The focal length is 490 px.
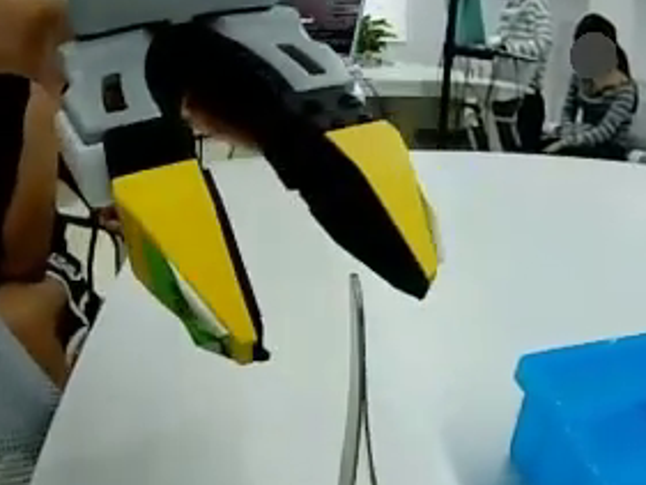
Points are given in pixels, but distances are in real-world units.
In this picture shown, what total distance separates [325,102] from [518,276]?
0.922ft

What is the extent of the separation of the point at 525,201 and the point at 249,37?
0.456 m

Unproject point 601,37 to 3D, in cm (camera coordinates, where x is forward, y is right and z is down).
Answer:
(175.8, 117.4, -96.1)

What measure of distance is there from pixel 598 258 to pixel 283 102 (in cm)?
37.2

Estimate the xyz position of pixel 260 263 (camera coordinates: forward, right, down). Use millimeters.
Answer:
(387, -50, 16)

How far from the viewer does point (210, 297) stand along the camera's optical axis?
0.096 metres

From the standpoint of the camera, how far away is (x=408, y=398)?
23.9cm

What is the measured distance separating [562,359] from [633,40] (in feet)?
13.976

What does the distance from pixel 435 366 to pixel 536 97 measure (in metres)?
2.385

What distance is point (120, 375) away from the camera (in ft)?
0.852

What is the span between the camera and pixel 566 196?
0.555m

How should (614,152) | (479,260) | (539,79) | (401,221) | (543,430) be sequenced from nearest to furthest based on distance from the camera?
(401,221) < (543,430) < (479,260) < (614,152) < (539,79)

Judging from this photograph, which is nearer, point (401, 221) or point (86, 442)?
point (401, 221)

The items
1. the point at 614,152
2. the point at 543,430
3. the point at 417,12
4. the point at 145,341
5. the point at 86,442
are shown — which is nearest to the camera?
the point at 543,430

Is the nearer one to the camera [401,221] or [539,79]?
[401,221]

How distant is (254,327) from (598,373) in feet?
0.572

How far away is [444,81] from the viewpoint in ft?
6.105

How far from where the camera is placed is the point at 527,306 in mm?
319

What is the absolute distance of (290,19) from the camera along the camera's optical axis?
0.169 meters

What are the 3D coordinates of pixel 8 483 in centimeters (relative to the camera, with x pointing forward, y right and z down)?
(21.1, -18.6, 12.7)

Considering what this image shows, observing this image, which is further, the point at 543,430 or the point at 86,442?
the point at 86,442

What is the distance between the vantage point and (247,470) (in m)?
0.197

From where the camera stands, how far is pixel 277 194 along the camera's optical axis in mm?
550
